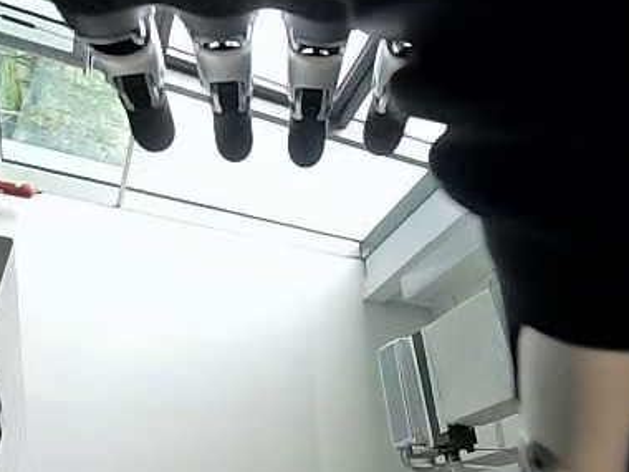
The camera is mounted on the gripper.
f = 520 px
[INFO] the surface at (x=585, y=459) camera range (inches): 2.7
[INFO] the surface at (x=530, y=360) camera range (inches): 2.8
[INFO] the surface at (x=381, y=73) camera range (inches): 5.2
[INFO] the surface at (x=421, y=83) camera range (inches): 2.5
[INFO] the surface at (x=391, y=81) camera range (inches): 2.7
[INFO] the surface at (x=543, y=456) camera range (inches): 2.9
